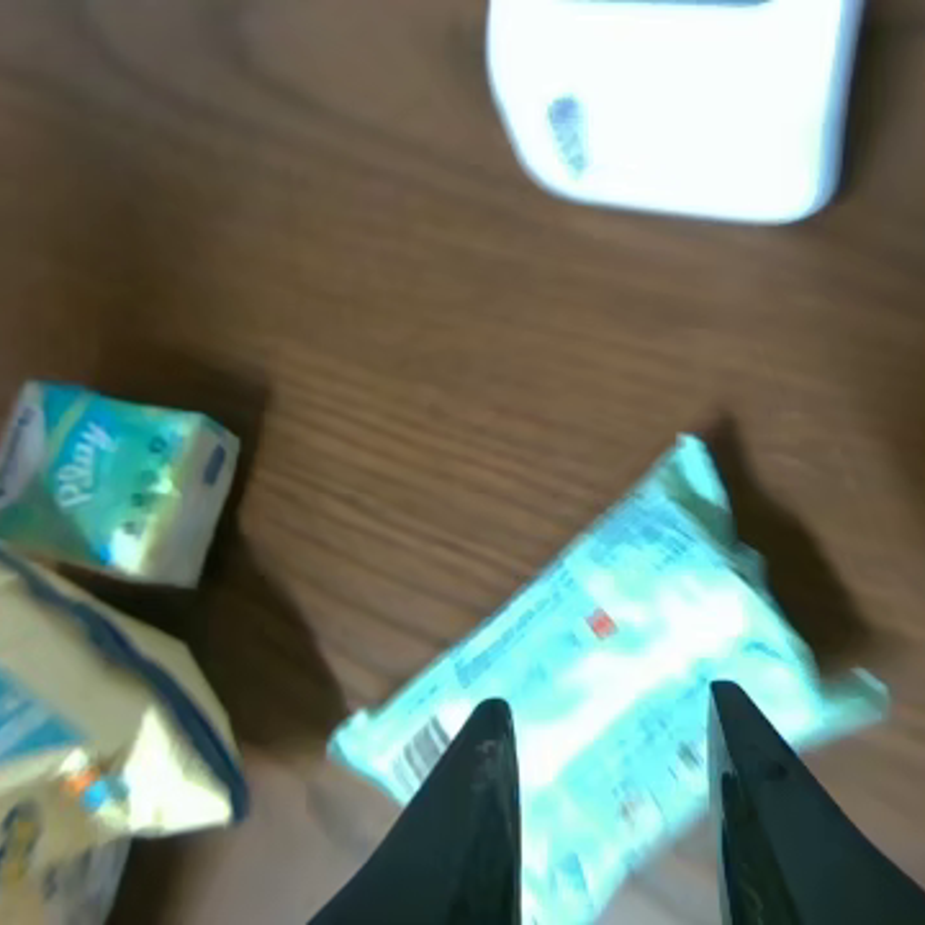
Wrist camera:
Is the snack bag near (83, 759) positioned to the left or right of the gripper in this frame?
left
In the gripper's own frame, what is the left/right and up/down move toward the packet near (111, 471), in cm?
left by 14.0 cm, down by 3.3 cm
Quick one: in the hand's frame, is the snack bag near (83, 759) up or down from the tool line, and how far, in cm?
down by 7.7 cm
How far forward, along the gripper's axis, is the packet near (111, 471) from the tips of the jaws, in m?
0.147 m
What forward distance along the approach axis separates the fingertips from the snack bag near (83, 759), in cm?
7.8 cm
